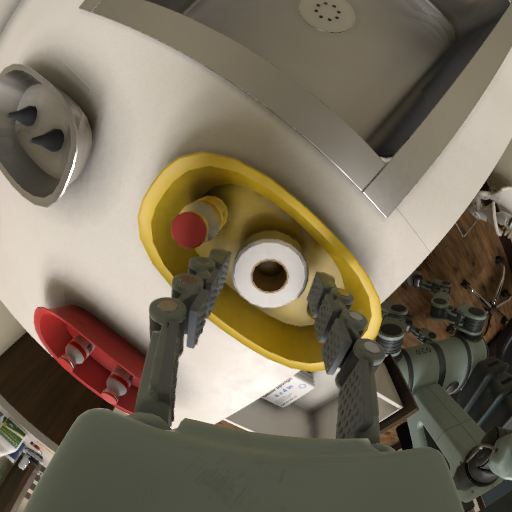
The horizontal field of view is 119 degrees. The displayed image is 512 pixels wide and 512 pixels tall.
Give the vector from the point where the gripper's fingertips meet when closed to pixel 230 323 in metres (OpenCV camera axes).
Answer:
(-0.027, 0.029, 0.026)

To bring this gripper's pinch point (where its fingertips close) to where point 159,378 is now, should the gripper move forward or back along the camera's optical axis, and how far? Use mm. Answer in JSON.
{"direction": "back", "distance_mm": 89}

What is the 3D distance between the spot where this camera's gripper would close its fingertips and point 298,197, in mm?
70

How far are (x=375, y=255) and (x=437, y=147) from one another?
106mm

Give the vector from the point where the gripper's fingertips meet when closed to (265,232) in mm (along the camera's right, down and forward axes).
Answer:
(-2, -36, 24)

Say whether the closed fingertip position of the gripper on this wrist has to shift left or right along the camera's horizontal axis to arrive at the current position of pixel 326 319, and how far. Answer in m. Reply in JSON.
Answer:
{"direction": "right", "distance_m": 0.028}

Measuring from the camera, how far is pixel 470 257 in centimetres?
103.0

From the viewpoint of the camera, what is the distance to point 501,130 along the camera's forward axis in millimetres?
128

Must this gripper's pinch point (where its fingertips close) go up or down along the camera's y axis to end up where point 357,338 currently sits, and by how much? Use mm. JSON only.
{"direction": "down", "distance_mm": 17}

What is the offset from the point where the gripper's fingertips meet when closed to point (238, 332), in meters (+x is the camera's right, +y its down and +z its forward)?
(-0.021, 0.036, 0.025)

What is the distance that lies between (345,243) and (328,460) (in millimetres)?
165

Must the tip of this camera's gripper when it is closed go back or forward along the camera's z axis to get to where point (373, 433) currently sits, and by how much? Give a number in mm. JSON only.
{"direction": "back", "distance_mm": 91}

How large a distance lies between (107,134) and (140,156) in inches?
1.60

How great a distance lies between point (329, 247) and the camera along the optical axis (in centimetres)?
16.0

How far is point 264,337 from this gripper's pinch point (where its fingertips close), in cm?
5.8

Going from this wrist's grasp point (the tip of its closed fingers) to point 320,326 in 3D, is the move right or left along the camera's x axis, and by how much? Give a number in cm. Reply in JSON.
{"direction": "right", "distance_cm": 2.7}

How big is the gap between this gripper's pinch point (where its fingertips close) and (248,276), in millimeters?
22

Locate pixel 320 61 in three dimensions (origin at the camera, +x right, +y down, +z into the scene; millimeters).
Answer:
(83, -250, 239)

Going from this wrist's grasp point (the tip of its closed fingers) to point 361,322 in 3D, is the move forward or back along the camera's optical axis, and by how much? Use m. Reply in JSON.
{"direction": "back", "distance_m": 0.039}

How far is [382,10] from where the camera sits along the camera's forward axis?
19.2 centimetres
